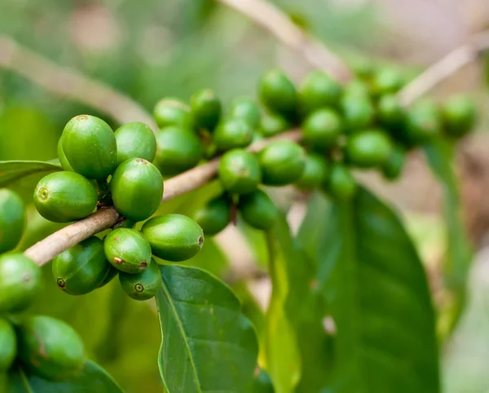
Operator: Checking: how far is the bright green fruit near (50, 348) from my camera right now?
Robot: Approx. 6.3 inches
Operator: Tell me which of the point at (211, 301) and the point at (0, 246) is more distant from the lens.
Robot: The point at (211, 301)
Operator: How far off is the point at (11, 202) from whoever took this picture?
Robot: Approx. 6.4 inches
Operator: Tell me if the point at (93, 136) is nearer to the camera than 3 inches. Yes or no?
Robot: No
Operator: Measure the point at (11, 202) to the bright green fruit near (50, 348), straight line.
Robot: Approx. 1.2 inches
